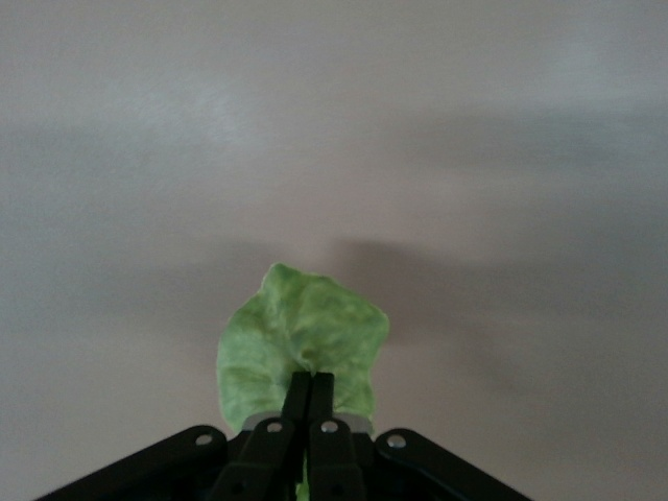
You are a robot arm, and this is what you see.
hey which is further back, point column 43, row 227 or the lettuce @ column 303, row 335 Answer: Point column 43, row 227.
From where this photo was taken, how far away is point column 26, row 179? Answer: Around 0.274 meters.
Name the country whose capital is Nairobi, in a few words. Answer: Kenya
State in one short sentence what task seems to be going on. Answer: A gripper seems to be picking up or placing a green leaf.
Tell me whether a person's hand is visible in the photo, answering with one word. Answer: No
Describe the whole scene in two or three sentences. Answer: A black gripper with its jaws closed together reaches in from the bottom of the view, with a crinkled green leaf at its tips. Behind it is a plain, slightly shiny greyish surface with soft shadows and blurry reflections. Nothing else stands out in the scene.
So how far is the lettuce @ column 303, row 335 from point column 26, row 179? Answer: Around 0.242 meters.
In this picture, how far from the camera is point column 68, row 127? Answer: Around 0.262 meters.
